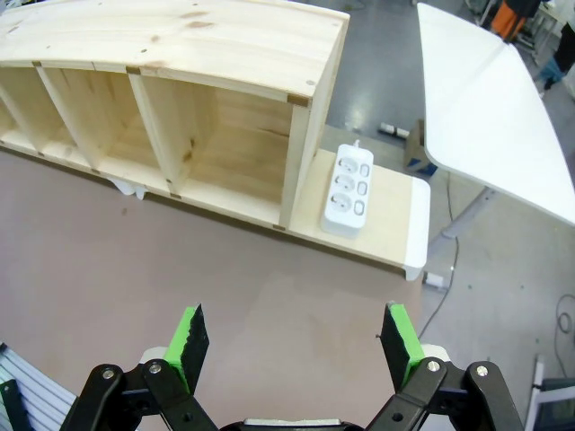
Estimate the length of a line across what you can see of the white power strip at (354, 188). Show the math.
Physical size ~ 7.0 cm
Opposite edges: (330, 183), (369, 192)
Size in the image = sqrt((369 - 330)**2 + (192 - 183)**2) = 40 px
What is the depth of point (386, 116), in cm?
207.9
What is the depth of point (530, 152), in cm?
82.5
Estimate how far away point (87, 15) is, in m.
0.364
